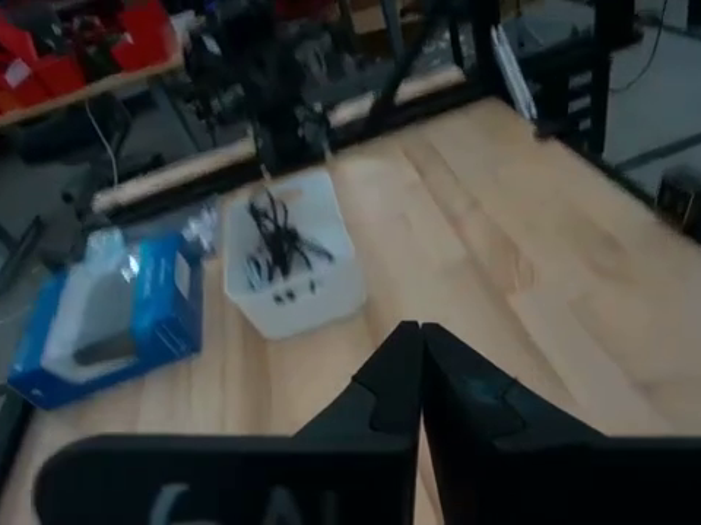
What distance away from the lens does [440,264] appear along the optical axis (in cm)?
53.4

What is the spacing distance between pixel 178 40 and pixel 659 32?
2.652 m

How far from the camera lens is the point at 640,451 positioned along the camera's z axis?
35 millimetres

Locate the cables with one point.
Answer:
(272, 241)

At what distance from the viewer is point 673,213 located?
46.0 cm

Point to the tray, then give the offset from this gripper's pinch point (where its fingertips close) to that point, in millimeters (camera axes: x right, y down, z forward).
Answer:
(297,301), offset (-72, 20, 387)

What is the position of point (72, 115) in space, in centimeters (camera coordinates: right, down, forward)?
(-155.8, -82.5, 276.4)

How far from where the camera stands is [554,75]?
0.797 m

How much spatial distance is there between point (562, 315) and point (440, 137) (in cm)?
40.7

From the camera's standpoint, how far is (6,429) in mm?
525

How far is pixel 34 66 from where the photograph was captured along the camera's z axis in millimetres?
1960

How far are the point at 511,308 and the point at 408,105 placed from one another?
493 millimetres

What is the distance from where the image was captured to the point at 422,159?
28.15 inches

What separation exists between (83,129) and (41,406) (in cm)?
265.6

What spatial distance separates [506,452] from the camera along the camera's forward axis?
2.19 inches

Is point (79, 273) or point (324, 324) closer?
point (324, 324)

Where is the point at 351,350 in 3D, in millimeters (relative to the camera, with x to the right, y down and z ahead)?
(1, 89, 479)

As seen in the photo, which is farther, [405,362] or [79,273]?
[79,273]
